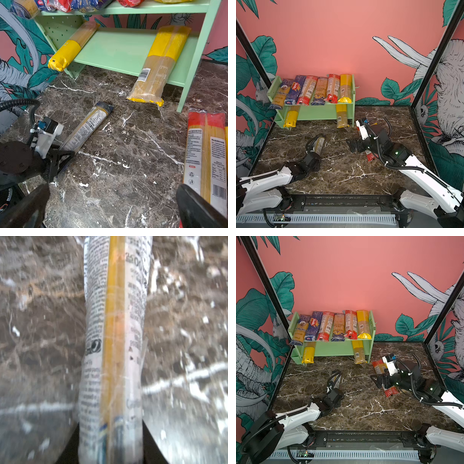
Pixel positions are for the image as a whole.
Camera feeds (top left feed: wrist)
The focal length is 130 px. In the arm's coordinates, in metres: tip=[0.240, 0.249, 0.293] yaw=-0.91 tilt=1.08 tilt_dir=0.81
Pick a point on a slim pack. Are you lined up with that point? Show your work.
Slim pack: at (87, 126)
Spot straight below the gripper: (140, 204)
Gap right in the image ≈ -0.149 m
Gap up in the image ≈ 0.211 m
Image right, in the arm's axes = (cos(yaw), sin(yaw)) = (cos(-0.91), sin(-0.91)) = (0.614, -0.790)
Image up, in the arm's axes = (-sin(yaw), cos(yaw)) = (0.790, 0.614)
Move = gap right × image right + gap up × image up = -0.149 × (0.614, -0.790) + 0.211 × (0.790, 0.614) = (0.075, 0.247) m
Goal = tip + move = (0.240, 0.249) + (0.075, 0.247) = (0.315, 0.496) m
Length of the move = √(0.075² + 0.247²) = 0.258 m
Lined up (within 0.02 m)? 0.258 ≥ 0.02, so no
